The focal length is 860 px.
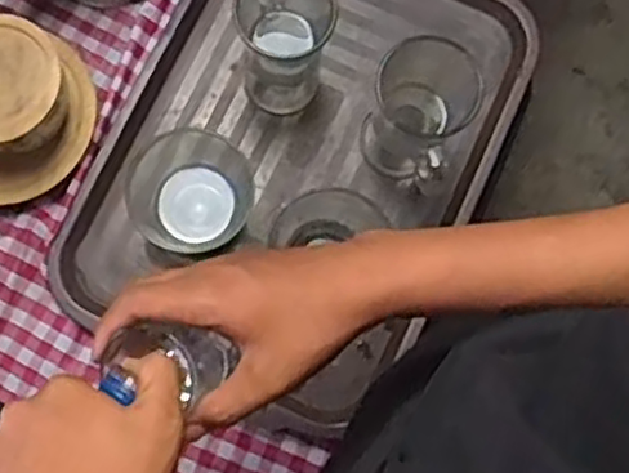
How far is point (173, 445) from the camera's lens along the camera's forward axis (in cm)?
39.9

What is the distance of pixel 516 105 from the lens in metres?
0.755

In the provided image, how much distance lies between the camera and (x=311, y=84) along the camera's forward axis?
76.0cm

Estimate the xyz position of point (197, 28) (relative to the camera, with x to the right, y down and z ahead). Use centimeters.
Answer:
(-10.5, -18.6, 75.6)

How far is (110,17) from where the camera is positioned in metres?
0.757

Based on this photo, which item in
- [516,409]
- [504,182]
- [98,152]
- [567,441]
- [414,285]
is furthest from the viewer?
[504,182]

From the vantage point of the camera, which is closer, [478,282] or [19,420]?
[19,420]

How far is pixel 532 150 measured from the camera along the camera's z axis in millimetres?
1574

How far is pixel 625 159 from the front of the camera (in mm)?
1585

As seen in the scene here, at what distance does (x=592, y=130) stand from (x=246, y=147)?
39.61 inches

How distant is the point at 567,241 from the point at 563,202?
115.9 cm

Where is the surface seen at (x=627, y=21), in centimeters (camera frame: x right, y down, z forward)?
(58.9, -40.7, 163.6)

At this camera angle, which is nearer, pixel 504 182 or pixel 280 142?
pixel 280 142

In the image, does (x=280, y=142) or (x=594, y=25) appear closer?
(x=280, y=142)

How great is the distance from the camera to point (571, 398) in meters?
0.348

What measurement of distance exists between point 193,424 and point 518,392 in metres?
0.168

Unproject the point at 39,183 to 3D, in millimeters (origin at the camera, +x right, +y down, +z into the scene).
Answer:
(-229, -44, 700)

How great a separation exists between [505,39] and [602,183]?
87.7 centimetres

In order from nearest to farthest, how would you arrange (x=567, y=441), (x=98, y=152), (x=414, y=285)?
(x=567, y=441)
(x=414, y=285)
(x=98, y=152)

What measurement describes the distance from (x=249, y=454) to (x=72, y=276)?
0.208 meters

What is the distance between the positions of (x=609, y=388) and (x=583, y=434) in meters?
0.022

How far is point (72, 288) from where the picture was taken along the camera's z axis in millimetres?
712

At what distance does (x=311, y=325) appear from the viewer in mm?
439
